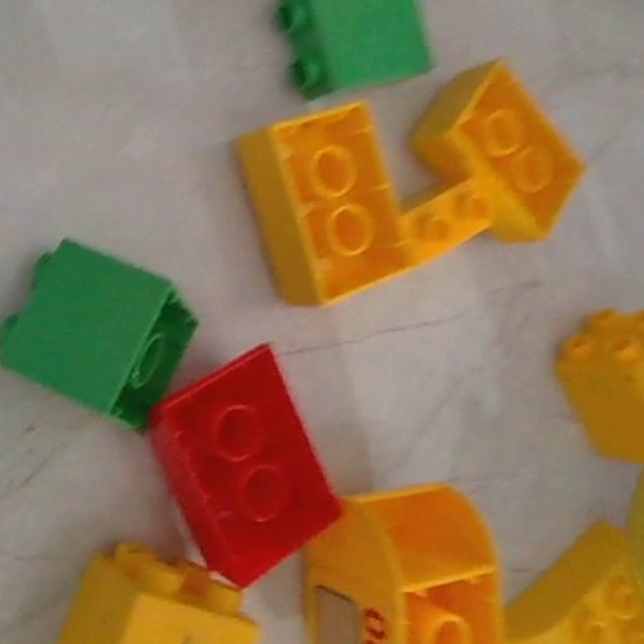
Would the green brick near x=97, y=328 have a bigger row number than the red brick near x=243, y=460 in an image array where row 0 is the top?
No.

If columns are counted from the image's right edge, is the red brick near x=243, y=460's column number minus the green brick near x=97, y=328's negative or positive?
Negative.

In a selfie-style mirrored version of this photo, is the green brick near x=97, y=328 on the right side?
Yes.

